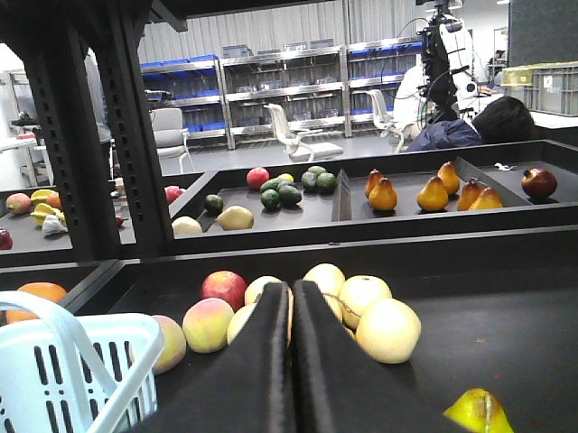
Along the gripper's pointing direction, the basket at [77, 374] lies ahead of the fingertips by 14 centimetres.
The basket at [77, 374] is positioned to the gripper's left.
